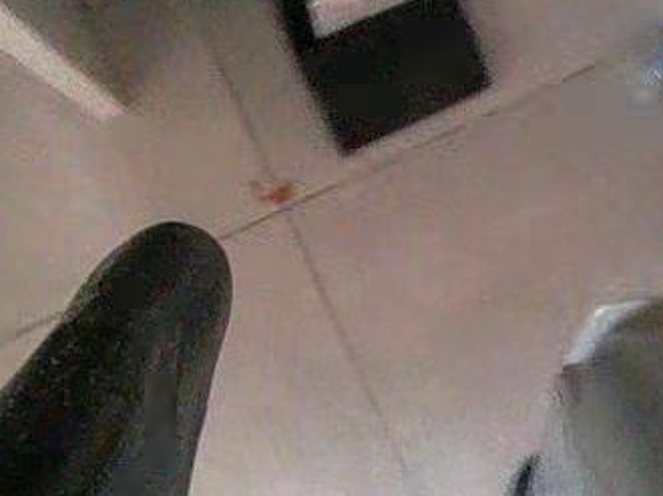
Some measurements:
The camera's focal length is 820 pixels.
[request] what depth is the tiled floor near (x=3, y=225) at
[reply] 22.9 in, roughly.
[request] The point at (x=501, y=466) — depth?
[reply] That's 21.5 in.
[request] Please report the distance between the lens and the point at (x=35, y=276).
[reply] Looks like 22.8 in.
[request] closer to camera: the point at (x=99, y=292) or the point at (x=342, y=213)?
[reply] The nearer one is the point at (x=99, y=292).
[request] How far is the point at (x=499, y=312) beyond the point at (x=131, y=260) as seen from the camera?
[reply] Estimated 18.3 in.
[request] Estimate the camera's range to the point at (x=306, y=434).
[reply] About 22.0 in.
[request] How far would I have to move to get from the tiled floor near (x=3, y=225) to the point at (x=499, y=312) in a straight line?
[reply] Just about 13.6 in.
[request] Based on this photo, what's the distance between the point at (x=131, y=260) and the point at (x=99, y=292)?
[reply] roughly 0.3 in
